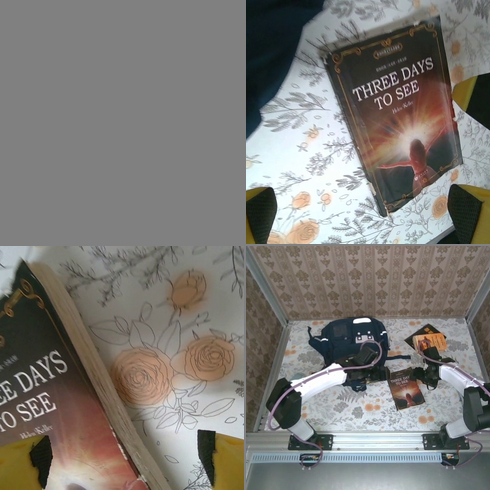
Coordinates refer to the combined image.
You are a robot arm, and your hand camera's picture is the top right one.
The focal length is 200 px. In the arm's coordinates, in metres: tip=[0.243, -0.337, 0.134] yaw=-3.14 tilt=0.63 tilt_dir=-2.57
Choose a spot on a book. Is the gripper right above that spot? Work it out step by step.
Book: at (397, 111)
Spot straight below the gripper: (299, 145)
Gap right in the picture ~ 0.112 m
Gap up in the picture ~ 0.027 m
Picture right, in the arm's axes = (cos(yaw), sin(yaw)) = (cos(-3.14), sin(-3.14)) = (-1.000, -0.002)
Picture up, in the arm's axes = (-sin(yaw), cos(yaw)) = (0.002, -1.000)
Move = gap right * picture right + gap up * picture up = 0.112 * (-1.000, -0.002) + 0.027 * (0.002, -1.000) = (-0.112, -0.027) m
Goal = tip + move = (0.243, -0.337) + (-0.112, -0.027) = (0.131, -0.364) m
Length of the move = sqrt((-0.112)**2 + (-0.027)**2) = 0.115 m
Lined up (within 0.02 m)? 0.115 >= 0.02, so no
